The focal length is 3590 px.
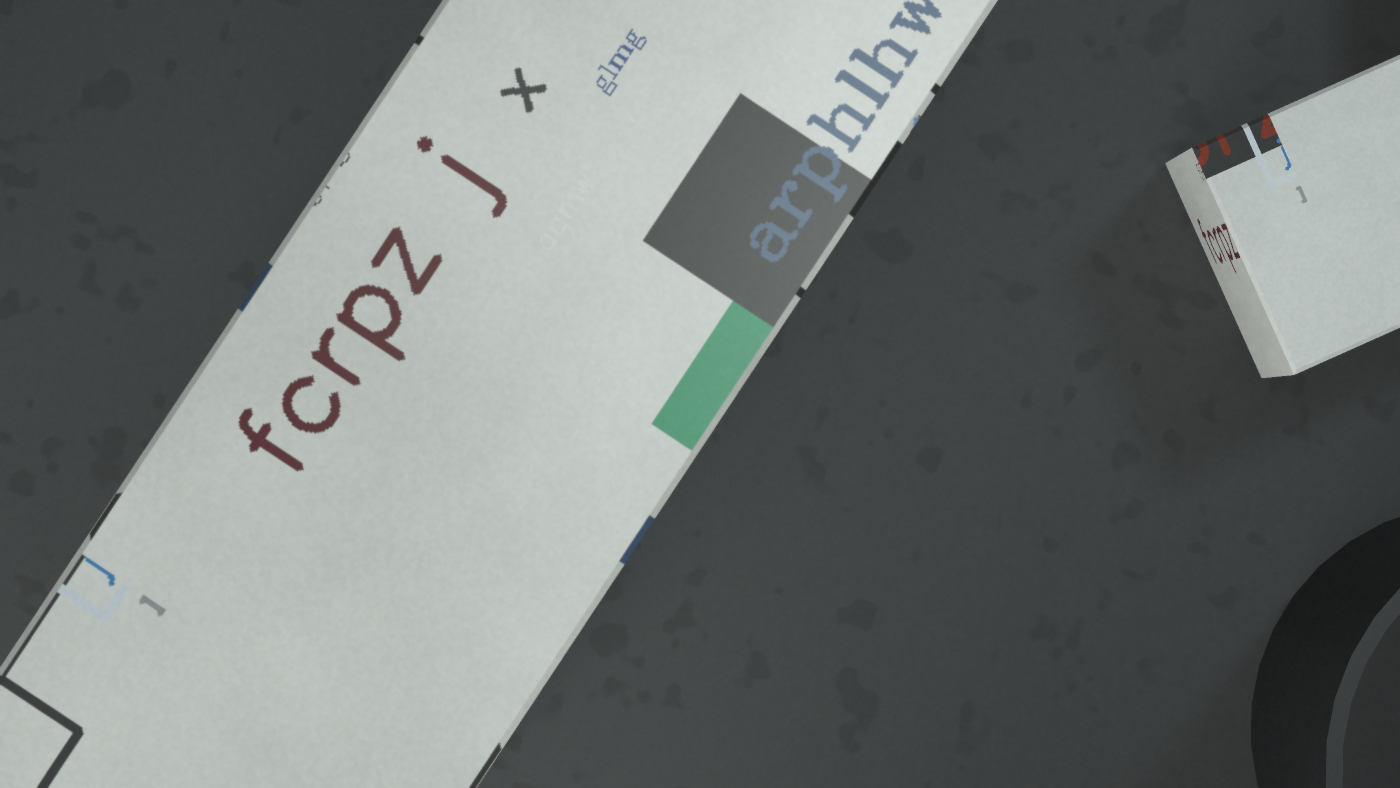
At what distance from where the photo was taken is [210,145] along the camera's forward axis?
0.729m

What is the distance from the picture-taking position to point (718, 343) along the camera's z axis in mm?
440

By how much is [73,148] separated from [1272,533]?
0.255m

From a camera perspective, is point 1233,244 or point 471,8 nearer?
point 471,8

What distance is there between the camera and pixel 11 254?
0.729 meters

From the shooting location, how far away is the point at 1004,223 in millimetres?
729

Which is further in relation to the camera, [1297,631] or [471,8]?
[1297,631]

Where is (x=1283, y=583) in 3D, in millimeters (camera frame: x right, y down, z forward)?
(118, 38, 728)

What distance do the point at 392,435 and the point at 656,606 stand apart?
292 millimetres

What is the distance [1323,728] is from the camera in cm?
64.5

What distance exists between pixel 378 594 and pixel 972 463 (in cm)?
30.4

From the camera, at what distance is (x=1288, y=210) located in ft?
2.255

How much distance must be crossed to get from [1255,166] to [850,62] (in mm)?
262

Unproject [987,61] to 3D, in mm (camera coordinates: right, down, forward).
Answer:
(58, -67, 729)

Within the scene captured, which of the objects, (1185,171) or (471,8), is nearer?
(471,8)

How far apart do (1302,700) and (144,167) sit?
25.4cm

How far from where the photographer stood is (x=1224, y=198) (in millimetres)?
687

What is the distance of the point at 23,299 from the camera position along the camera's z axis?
729mm

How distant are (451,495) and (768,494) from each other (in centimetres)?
29.2

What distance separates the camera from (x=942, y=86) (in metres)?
0.729

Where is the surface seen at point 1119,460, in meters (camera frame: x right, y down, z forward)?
(0.085, 0.013, 0.728)
